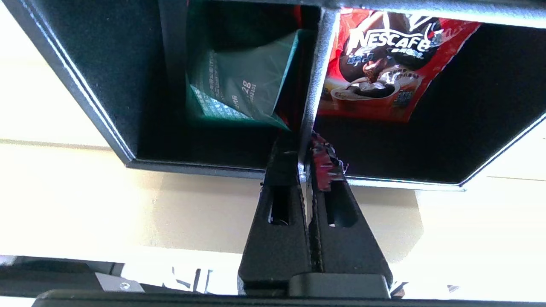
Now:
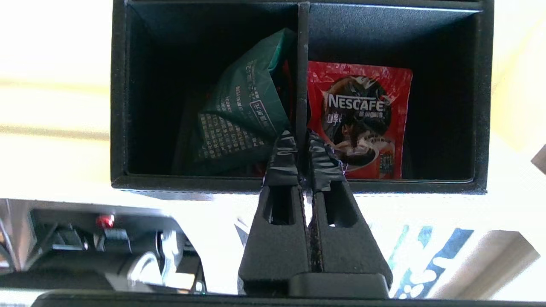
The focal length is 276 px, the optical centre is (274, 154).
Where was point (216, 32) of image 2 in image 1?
out of view
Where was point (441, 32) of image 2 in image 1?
out of view
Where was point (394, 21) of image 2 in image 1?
out of view
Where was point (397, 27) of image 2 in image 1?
out of view
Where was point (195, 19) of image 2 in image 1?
out of view
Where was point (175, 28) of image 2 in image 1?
out of view
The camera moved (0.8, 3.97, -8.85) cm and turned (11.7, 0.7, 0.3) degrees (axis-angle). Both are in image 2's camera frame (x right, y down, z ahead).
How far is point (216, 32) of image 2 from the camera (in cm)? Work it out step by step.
Match in image 1: out of view, so can't triangulate
Depth by eye: about 18.9 cm
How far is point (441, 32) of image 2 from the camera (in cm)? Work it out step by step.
Match in image 1: out of view, so can't triangulate
Depth by eye: about 18.5 cm
